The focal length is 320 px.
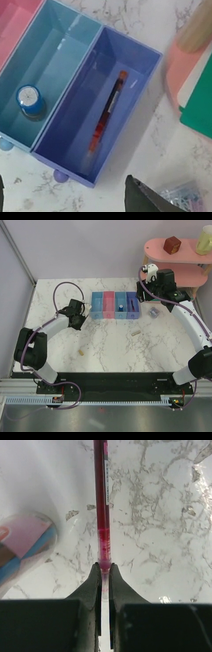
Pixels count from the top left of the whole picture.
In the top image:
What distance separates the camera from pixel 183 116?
398 mm

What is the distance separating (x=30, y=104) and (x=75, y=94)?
0.087 m

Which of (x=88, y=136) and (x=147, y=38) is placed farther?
(x=147, y=38)

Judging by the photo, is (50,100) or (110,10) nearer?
(50,100)

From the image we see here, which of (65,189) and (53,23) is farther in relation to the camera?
(53,23)

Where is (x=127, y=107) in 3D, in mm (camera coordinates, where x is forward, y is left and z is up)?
(426, -26, -2)

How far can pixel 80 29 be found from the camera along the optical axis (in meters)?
0.409

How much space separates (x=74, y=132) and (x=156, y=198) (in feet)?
0.989

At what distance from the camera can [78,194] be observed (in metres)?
0.395

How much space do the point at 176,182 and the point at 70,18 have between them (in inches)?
9.46

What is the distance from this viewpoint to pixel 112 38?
0.386 m

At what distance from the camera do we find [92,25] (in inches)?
15.13

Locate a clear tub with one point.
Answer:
(181, 194)

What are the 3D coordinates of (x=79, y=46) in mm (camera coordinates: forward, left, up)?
(441, 37, 78)

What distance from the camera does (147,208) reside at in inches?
4.22

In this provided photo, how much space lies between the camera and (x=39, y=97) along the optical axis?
1.182 feet

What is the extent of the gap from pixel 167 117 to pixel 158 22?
0.435 feet

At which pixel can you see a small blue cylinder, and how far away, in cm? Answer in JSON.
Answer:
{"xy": [29, 101], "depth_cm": 34.9}

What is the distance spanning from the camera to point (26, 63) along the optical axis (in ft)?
1.362

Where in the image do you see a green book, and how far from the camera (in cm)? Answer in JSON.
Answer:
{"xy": [211, 92], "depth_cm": 40.9}
